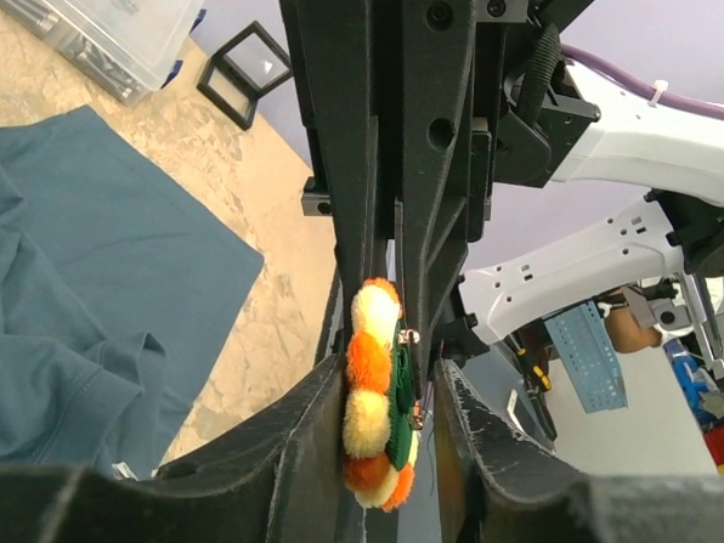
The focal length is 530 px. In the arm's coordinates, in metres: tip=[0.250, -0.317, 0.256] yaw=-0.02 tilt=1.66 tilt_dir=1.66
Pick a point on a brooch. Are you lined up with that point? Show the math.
Brooch: pixel (373, 394)
Where the gripper would land if lowered straight down: (391, 367)
Gap right in the image ≈ -0.010 m
Gap up in the image ≈ -0.017 m
Image right, in the arm's axes = (cos(yaw), sin(yaw)) = (cos(-0.02), sin(-0.02)) = (1.000, -0.020)
Image up, in the arm's axes = (-sin(yaw), cos(yaw)) = (0.020, 1.000)
Move = gap right · image right + gap up · image up = -0.010 · (1.000, -0.020) + (-0.017) · (0.020, 1.000) = (-0.010, -0.017) m
New position = tip + move = (0.250, -0.317) + (-0.010, -0.017) = (0.240, -0.334) m
Distance to move = √((-0.010)² + (-0.017)²) = 0.01972 m
Lined up (within 0.02 m)? 0.01972 < 0.02, so yes
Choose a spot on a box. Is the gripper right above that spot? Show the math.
Box: pixel (103, 37)
Where the gripper would land if lowered straight down: (391, 367)
Gap right in the image ≈ -0.147 m
Gap up in the image ≈ 0.351 m
Image right, in the arm's axes = (cos(yaw), sin(yaw)) = (cos(-0.02), sin(-0.02)) = (1.000, -0.020)
Image up, in the arm's axes = (-sin(yaw), cos(yaw)) = (0.020, 1.000)
Move = gap right · image right + gap up · image up = -0.147 · (1.000, -0.020) + 0.351 · (0.020, 1.000) = (-0.140, 0.354) m
New position = tip + move = (0.250, -0.317) + (-0.140, 0.354) = (0.110, 0.037) m
Distance to move = √((-0.140)² + 0.354²) = 0.381 m
Lined up (within 0.02 m)? 0.381 ≥ 0.02, so no
